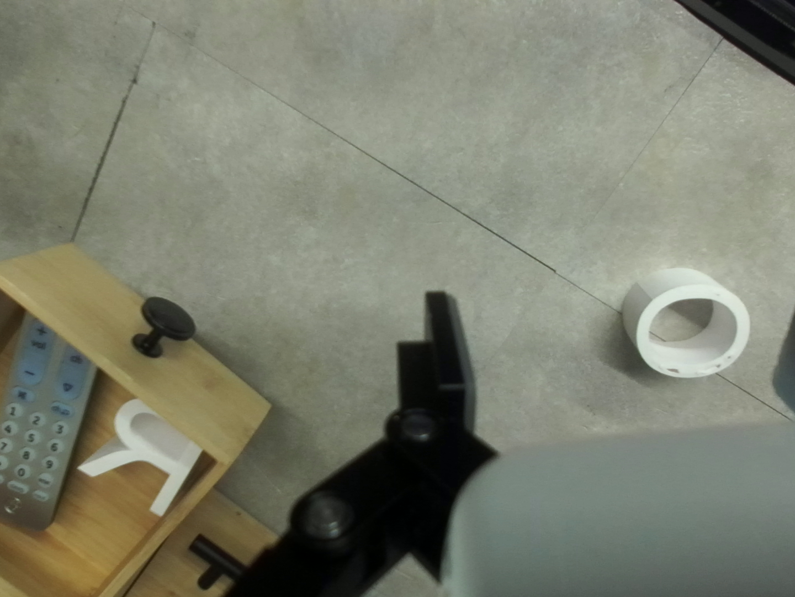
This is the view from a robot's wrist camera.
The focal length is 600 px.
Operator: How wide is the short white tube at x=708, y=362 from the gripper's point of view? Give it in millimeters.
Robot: About 65 mm
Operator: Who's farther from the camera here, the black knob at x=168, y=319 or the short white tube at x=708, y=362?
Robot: The short white tube
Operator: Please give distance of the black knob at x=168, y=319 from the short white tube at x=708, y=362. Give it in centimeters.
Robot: About 34.0 cm
